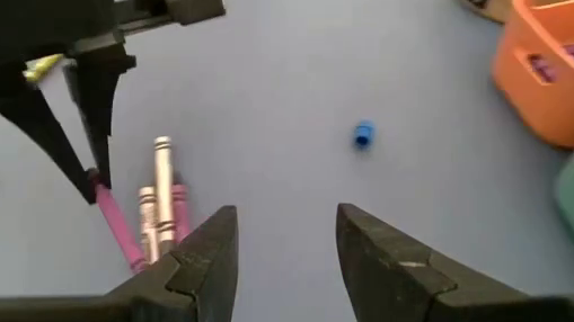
how far away is the orange tray located at (x=559, y=105) from the camera in this shot
(in m) A rough figure will do. Reply in plain English. From the lens, the orange tray located at (x=559, y=105) is about 0.20 m away.
Which way should you move, and how far in each direction, so you point directly at the orange tray located at (x=559, y=105) (m)? A rough figure will do. Reply in plain English. For the TCP to aim directly at the orange tray located at (x=559, y=105), the required in-plane correction is 0.16 m to the right and 0.02 m up.
